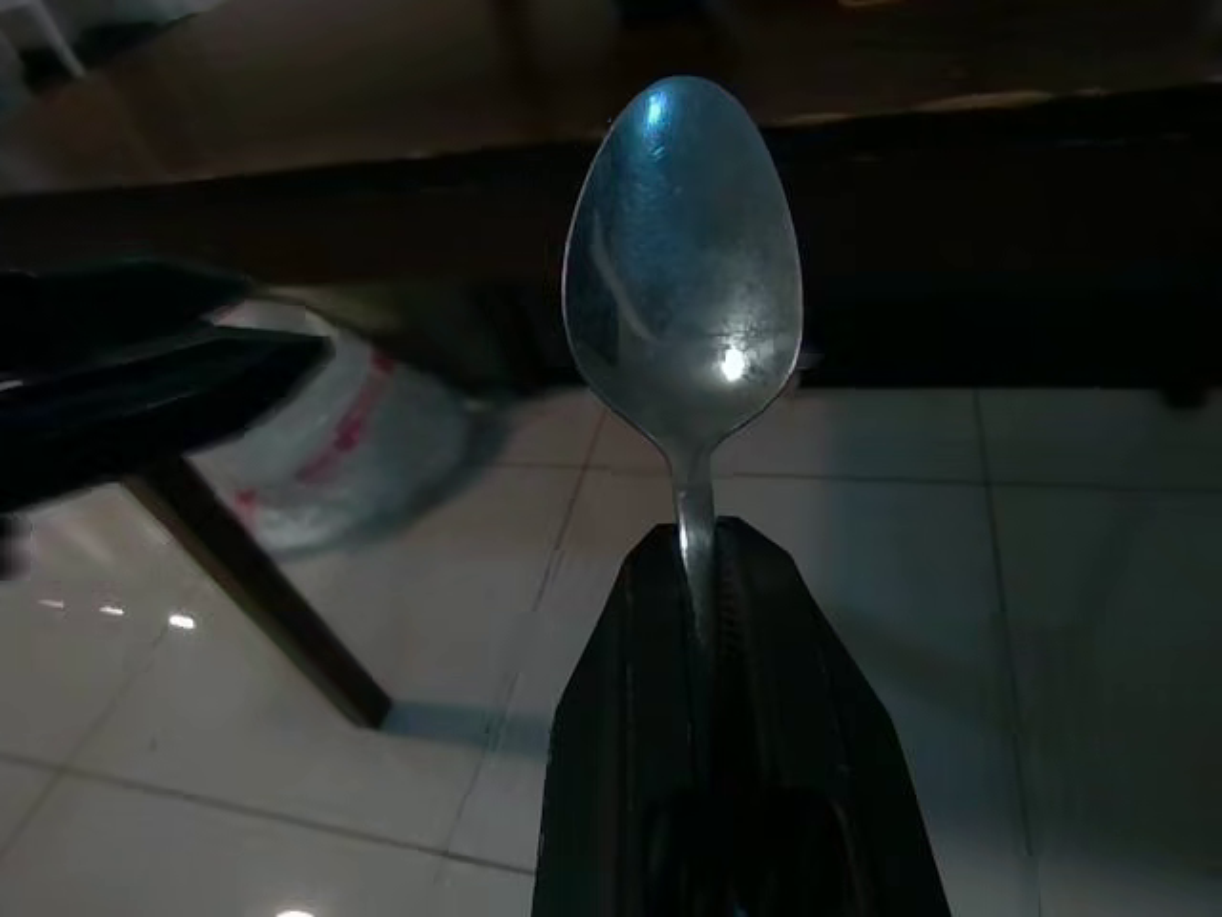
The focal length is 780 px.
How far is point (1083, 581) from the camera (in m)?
0.857
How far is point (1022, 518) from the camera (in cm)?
91.8
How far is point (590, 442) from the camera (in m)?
1.164
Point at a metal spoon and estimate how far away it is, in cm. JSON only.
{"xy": [682, 308], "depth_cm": 12.3}
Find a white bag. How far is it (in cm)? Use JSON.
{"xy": [344, 442], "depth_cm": 108.6}
